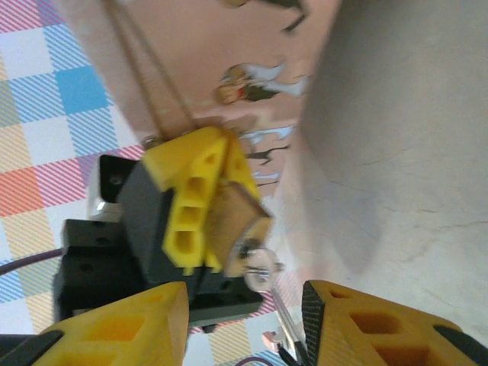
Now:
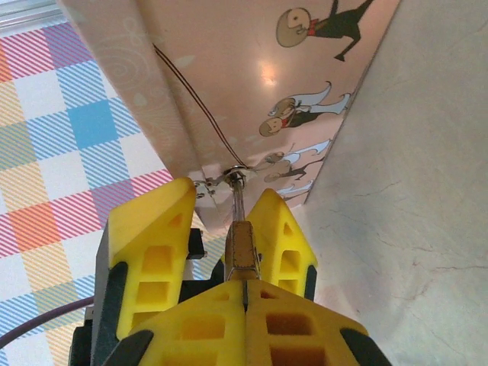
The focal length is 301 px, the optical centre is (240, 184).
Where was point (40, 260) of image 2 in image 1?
[21, 226]
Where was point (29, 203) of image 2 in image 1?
[11, 167]
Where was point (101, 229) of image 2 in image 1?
[85, 198]
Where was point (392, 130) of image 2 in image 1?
[411, 96]
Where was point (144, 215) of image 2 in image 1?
moved
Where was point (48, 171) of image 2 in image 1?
[32, 135]
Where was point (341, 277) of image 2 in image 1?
[335, 248]
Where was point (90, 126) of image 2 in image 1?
[79, 91]
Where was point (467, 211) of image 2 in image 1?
[480, 170]
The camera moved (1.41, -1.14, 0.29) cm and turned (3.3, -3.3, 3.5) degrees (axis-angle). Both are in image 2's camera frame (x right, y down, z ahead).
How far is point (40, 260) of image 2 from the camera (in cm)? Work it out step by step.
In image 1: (21, 226)
Lens distortion: small
Corrected for the turn = (21, 226) rotated by (-3.3, 3.3, -3.5) degrees = (48, 254)
Parallax in x = 48 − 40 = 8 px, too small to triangulate
Depth ≈ 62.6 cm
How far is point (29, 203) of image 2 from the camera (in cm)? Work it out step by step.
In image 1: (11, 167)
Lens distortion: small
Corrected for the turn = (11, 167) rotated by (-3.3, 3.3, -3.5) degrees = (37, 198)
Parallax in x = 37 − 29 = 8 px, too small to triangulate
Depth ≈ 62.3 cm
